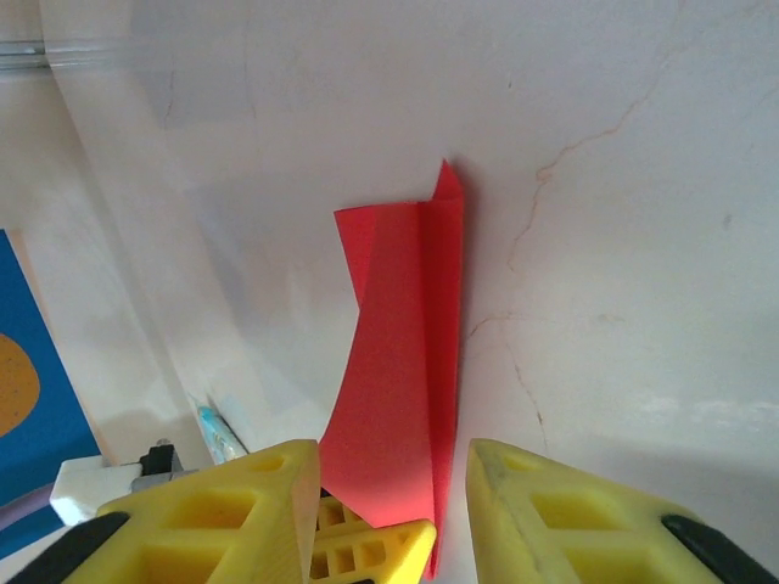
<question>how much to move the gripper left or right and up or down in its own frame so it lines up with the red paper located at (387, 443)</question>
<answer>0.1 inches left; 2.4 inches down</answer>
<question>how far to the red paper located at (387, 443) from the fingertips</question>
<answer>about 3.5 inches</answer>
